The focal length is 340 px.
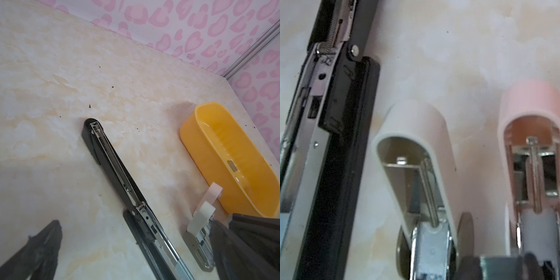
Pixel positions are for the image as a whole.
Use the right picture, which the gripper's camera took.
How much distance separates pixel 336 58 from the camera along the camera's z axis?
18.2cm

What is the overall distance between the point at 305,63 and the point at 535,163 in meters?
0.129

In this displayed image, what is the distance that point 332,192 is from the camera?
18.2 cm

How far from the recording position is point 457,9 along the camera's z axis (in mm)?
201

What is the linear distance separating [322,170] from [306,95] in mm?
36

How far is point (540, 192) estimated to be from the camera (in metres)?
0.125

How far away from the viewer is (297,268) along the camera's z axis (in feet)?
0.563

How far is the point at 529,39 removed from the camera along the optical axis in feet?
0.592

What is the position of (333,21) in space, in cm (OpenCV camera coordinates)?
(-4.7, -6.2, 19.6)

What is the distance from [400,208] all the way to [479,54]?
0.094m

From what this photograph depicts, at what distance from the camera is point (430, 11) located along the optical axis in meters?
0.208

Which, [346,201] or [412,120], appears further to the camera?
[346,201]

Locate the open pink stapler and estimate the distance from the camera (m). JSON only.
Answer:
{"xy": [531, 145], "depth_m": 0.106}

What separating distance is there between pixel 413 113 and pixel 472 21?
10.5 centimetres

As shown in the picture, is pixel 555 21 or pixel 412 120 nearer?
pixel 412 120

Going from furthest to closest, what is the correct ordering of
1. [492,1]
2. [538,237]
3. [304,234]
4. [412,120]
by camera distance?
[492,1]
[304,234]
[538,237]
[412,120]

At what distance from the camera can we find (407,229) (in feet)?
0.487

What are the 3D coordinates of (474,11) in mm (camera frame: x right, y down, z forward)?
(34, -73, 197)
